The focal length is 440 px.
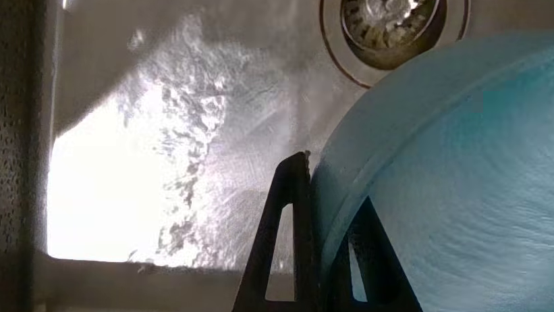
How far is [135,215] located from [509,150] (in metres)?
0.259

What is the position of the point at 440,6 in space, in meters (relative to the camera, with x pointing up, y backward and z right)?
(0.110, -0.338, 0.121)

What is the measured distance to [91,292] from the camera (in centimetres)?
32.9

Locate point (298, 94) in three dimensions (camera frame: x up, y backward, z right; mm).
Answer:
(45, -332, 16)

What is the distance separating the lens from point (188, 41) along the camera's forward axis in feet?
1.031

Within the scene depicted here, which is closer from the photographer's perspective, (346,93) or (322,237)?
(322,237)

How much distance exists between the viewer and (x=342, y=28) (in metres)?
0.331

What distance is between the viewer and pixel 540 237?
15.8 centimetres

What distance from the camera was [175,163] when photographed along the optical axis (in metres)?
0.326

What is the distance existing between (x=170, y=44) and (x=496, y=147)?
23.4cm

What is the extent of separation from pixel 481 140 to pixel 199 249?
9.47 inches

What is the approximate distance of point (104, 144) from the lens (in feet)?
1.040

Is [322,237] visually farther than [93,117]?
No

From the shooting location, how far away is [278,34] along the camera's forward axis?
322mm

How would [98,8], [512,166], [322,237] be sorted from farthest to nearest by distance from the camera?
[98,8] > [512,166] > [322,237]

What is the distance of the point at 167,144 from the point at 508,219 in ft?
0.769

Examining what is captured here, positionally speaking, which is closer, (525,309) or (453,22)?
(525,309)

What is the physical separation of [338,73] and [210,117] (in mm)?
100

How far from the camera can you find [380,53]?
0.338 meters

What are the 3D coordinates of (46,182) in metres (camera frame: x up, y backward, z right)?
(-0.019, -0.315, -0.167)

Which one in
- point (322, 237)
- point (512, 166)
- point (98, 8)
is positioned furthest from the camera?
point (98, 8)

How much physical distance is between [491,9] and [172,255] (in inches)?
12.04

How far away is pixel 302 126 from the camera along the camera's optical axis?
1.103 ft
